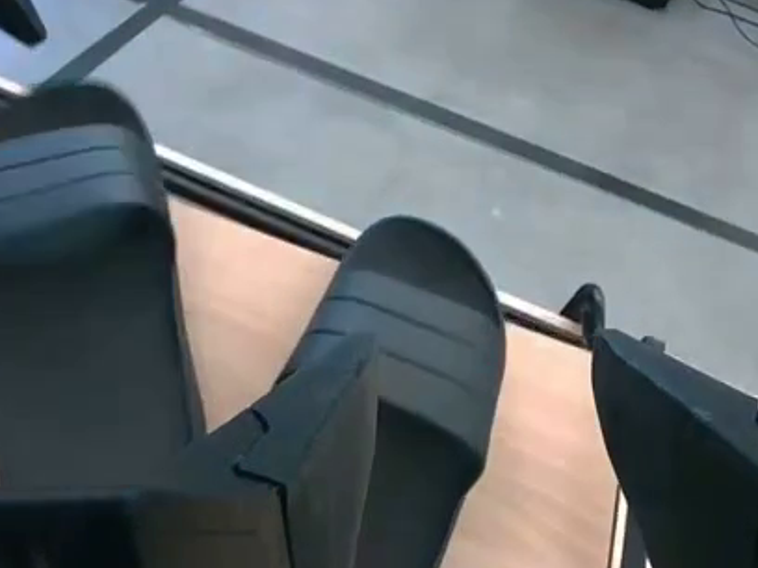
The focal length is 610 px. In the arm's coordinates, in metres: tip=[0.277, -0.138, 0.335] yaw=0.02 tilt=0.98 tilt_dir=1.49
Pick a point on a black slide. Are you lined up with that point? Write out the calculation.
Black slide: at (56, 273)
Going straight down, the gripper lands at: (408, 539)
Offset right in the picture: about -0.173 m
Offset up in the picture: about 0.109 m
Picture right, in the arm's axes = (cos(yaw), sin(yaw)) = (cos(0.02), sin(0.02)) = (1.000, 0.020)
Picture up, in the arm's axes = (-sin(yaw), cos(yaw)) = (-0.020, 1.000)
Move = offset right * picture right + offset up * picture up = -0.173 * (1.000, 0.020) + 0.109 * (-0.020, 1.000) = (-0.175, 0.106) m
New position = tip + move = (0.277, -0.138) + (-0.175, 0.106) = (0.102, -0.032) m
Length of the move = sqrt((-0.175)^2 + 0.106^2) = 0.205 m
Lined up (within 0.02 m)? 0.205 >= 0.02, so no
